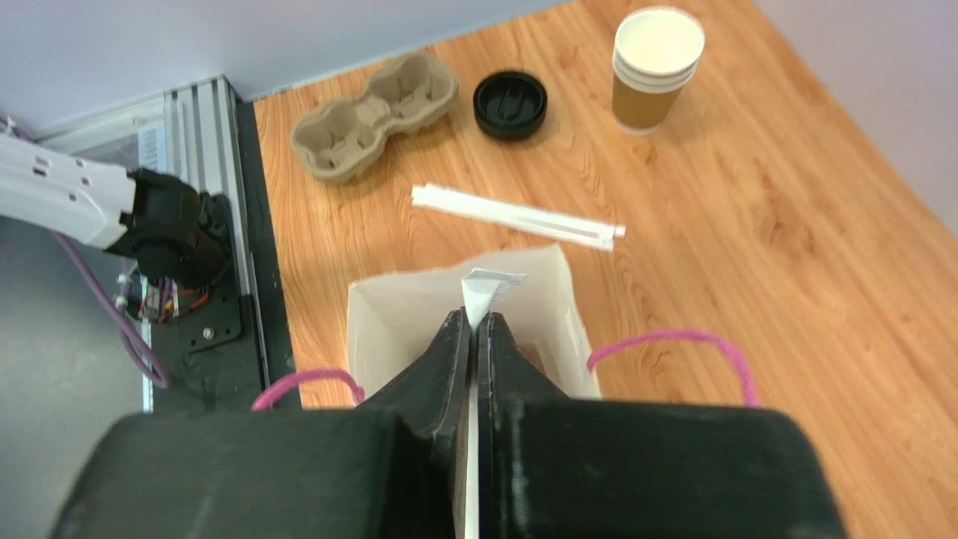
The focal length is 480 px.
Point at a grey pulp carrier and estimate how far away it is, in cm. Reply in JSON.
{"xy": [377, 101], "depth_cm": 59.5}
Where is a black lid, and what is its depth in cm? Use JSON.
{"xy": [509, 104], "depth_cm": 60.3}
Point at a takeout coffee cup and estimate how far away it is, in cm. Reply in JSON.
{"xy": [657, 67], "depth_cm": 48.7}
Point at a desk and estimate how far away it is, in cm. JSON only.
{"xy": [786, 224], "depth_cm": 52.9}
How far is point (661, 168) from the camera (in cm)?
57.3
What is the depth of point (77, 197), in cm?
40.0
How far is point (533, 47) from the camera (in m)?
0.671
